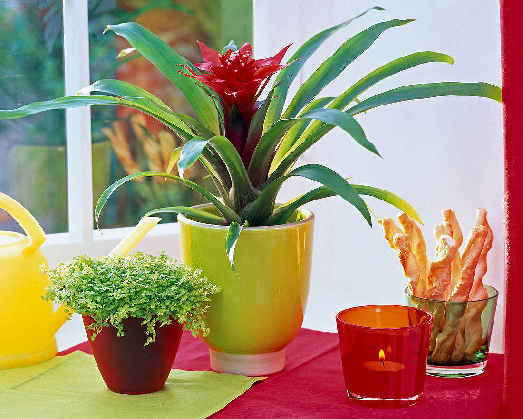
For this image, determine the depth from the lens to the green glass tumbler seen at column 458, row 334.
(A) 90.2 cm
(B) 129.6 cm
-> A
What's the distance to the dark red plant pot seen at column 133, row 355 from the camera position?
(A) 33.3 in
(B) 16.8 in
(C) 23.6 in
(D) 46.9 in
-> A
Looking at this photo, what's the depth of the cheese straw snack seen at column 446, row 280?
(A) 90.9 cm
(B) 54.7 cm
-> A
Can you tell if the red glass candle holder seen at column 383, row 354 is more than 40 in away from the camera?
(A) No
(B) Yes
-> A
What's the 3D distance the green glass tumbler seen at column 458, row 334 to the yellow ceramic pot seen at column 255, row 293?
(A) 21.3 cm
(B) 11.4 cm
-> A
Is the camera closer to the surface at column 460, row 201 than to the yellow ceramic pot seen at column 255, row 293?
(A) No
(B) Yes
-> A
